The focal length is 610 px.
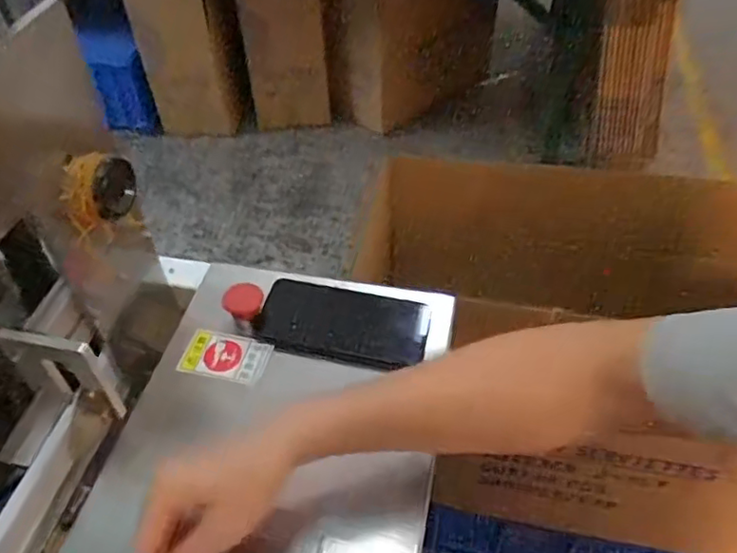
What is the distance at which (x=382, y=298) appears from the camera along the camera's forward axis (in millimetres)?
605

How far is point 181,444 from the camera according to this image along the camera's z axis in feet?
2.207

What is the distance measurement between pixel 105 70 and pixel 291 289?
1775 mm

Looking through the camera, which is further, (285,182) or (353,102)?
(353,102)

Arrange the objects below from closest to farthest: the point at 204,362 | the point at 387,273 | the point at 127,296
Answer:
the point at 204,362
the point at 127,296
the point at 387,273

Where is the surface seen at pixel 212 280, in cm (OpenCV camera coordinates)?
(-16.6, 0.5, 63.6)

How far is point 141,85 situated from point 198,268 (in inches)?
66.61

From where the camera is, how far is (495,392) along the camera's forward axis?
0.423 m

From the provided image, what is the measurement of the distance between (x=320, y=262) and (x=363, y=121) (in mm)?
786

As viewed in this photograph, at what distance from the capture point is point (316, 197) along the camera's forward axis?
1882 mm

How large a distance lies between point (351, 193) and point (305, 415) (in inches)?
59.04

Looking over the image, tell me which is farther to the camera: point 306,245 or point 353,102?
point 353,102

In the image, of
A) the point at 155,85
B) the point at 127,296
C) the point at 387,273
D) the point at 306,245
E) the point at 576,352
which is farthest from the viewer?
the point at 155,85

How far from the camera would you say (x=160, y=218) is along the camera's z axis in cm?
183.9

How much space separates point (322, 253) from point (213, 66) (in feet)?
2.733

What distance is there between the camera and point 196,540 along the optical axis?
1.252ft

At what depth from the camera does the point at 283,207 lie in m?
1.869

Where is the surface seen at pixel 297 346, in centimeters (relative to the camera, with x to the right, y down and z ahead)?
(-6.8, 6.7, 58.2)

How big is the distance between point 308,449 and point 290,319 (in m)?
0.206

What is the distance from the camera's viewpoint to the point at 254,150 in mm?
1839

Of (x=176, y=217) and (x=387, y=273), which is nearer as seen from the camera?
(x=387, y=273)

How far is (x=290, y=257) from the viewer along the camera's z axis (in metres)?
1.707

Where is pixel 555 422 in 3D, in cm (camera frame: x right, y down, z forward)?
(12.6, 9.9, 42.8)
